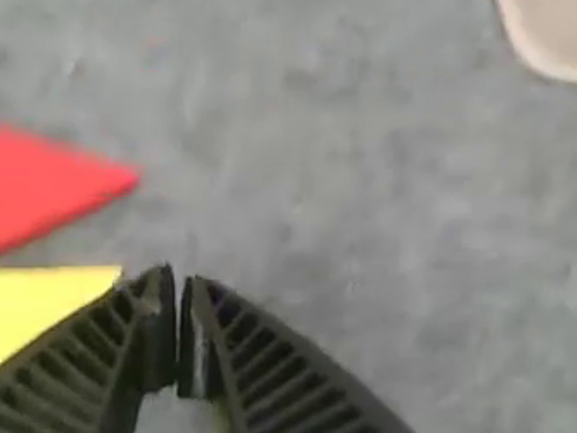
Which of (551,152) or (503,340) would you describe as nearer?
(503,340)

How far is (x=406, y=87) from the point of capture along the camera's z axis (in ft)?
0.94

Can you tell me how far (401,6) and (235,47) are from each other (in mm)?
79

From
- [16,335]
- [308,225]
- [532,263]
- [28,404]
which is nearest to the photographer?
[28,404]

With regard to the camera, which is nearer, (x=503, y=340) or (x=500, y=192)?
(x=503, y=340)

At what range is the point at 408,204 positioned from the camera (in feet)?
0.87

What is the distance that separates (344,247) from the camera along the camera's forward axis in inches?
9.71

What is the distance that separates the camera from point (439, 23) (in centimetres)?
30.8

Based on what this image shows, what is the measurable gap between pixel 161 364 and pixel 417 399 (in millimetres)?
138

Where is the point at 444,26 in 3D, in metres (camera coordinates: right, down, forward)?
(0.061, -0.074, 0.308)

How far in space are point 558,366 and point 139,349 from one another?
18.7cm

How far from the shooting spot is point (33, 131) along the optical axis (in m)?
0.22

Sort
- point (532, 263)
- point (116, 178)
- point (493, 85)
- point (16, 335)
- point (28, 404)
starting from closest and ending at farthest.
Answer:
1. point (28, 404)
2. point (16, 335)
3. point (116, 178)
4. point (532, 263)
5. point (493, 85)

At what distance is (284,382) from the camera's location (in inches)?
4.12

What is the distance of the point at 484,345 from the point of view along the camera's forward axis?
10.06 inches

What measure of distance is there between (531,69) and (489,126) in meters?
0.04

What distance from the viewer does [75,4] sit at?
9.63 inches

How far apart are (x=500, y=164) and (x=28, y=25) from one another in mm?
170

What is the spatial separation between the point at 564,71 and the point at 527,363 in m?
0.12

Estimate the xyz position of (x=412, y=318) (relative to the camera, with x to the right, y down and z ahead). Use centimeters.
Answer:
(3.7, 3.1, 24.8)

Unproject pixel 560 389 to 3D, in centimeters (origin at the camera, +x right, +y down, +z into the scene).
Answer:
(8.3, 5.3, 26.0)

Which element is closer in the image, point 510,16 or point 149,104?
point 149,104

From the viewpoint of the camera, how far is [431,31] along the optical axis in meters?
0.30
